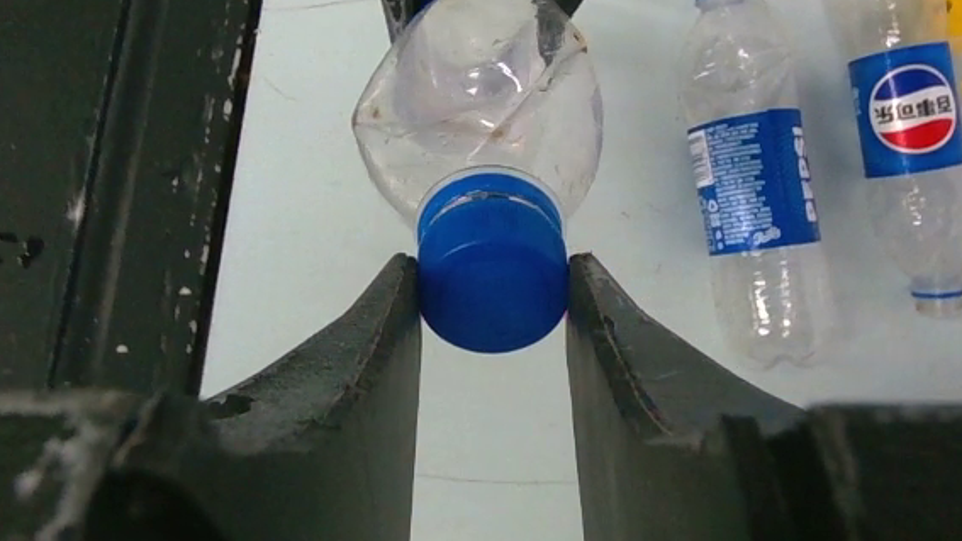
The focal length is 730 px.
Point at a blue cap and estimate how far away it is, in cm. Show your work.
Location: (489, 224)
Endpoints: (492, 173), (492, 351)
Size in the image = 351 - 173 = 178 px
True size ≈ 3.5 cm
Depth = focal length × true size / size in the image = 730 × 3.5 / 178 = 14.4 cm
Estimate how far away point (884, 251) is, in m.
0.473
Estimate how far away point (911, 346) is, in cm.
47.1
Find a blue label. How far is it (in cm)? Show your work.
Location: (749, 148)
Endpoints: (742, 116), (764, 248)
Size in the image = √((764 - 742)² + (248 - 116)²) = 134 px
True size ≈ 7.4 cm
Depth = focal length × true size / size in the image = 730 × 7.4 / 134 = 40.3 cm
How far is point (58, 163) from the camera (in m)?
0.351
